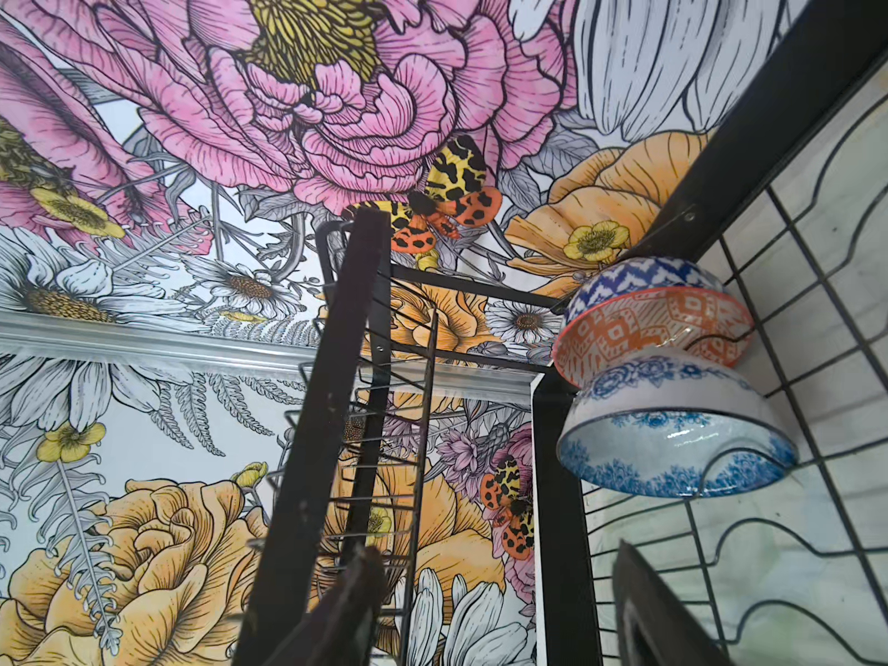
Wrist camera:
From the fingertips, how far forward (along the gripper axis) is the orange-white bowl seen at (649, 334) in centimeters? 12.0
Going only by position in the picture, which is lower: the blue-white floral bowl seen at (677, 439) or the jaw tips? the jaw tips
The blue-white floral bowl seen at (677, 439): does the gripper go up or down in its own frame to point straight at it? down
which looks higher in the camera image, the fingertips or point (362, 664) the fingertips
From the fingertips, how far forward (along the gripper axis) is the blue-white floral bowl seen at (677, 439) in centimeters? 14.7
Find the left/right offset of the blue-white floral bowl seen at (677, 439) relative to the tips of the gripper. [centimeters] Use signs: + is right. 12.5
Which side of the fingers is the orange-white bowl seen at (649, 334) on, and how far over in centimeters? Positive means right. 8.0
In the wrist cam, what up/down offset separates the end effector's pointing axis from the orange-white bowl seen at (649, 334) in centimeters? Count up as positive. 0.5
